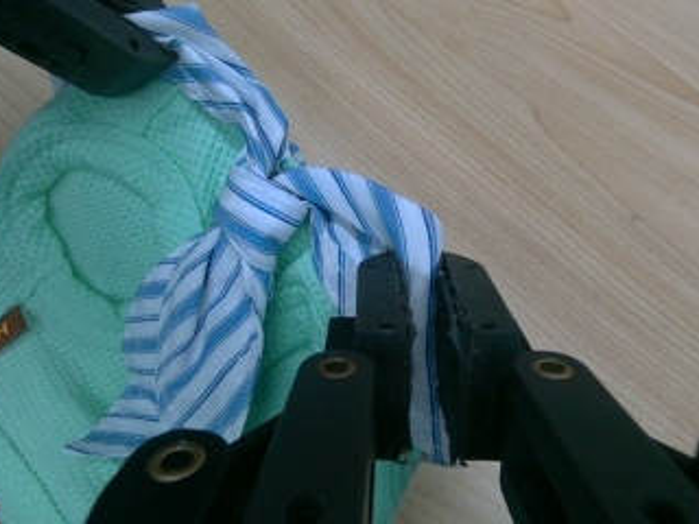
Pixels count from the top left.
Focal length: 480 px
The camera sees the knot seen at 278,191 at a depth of 10 cm.
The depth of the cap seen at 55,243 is 13 cm.
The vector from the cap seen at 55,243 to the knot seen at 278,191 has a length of 7 cm.
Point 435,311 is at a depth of 9 cm.
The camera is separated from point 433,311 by 9 cm.
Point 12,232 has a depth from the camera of 13 cm.
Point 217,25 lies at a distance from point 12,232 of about 13 cm.
